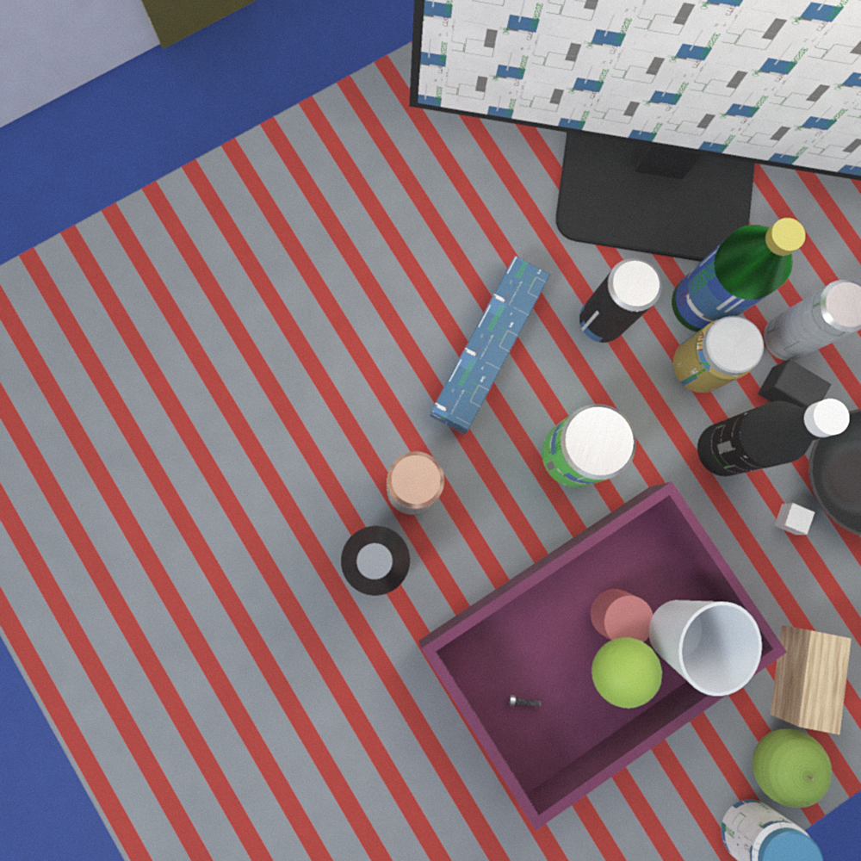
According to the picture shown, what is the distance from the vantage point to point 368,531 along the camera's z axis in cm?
77.1

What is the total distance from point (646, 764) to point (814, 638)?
21.5 cm

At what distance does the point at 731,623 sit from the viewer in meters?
0.82

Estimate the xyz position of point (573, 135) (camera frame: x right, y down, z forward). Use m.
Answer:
(0.164, -0.337, 0.973)

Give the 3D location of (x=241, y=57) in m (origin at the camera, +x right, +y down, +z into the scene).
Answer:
(-0.379, -0.748, 1.704)

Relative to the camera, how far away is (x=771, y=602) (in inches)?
36.19

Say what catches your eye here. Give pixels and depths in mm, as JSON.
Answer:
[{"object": "cup", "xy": [708, 643], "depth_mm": 852}, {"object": "can", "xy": [620, 300], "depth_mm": 819}]

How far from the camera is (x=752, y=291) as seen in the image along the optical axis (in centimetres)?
81.1

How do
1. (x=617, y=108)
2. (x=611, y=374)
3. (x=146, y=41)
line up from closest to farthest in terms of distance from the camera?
(x=617, y=108)
(x=611, y=374)
(x=146, y=41)

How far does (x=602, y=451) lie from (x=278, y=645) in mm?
389

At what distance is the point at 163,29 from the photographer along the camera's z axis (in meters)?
1.64

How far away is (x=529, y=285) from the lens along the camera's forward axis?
919 mm

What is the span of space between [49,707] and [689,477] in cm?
71.4

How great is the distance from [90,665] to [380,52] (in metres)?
1.34

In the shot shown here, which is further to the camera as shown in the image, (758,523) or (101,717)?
(758,523)

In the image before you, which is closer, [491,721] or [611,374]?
[491,721]

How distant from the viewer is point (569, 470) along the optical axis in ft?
2.75

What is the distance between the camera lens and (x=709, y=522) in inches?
36.54
